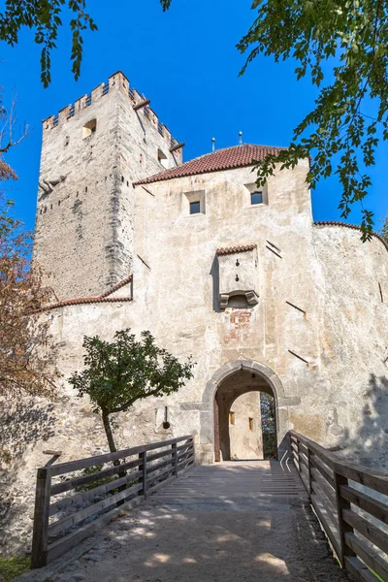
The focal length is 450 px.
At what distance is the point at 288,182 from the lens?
13.3 metres

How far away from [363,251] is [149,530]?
1068 cm

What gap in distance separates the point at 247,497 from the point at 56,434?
7.74 metres

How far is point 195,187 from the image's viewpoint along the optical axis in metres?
14.3

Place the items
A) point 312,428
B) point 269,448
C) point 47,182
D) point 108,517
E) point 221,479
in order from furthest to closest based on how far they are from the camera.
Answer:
point 269,448 → point 47,182 → point 312,428 → point 221,479 → point 108,517

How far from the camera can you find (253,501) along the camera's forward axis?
20.1 ft

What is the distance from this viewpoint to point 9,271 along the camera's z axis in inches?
456

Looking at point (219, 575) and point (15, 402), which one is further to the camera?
point (15, 402)

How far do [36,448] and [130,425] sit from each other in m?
2.73

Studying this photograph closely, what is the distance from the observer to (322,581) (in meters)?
3.28

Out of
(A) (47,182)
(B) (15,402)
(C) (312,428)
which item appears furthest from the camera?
(A) (47,182)

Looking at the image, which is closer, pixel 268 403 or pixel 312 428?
pixel 312 428

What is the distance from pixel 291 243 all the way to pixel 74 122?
1756cm

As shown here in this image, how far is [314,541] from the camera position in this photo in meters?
4.25

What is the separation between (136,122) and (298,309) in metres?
16.9

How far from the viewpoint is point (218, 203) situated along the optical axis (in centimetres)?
1383

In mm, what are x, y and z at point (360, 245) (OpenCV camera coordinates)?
(4926, -1335, 13180)

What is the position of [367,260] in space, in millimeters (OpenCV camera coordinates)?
(5121, -904, 13164)

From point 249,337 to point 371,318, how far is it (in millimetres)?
3505

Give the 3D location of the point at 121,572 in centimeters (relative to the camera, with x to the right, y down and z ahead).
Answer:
(-59, 229, 362)

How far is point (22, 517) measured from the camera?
1170 cm

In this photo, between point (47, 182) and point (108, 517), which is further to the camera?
point (47, 182)

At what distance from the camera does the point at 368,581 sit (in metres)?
2.82
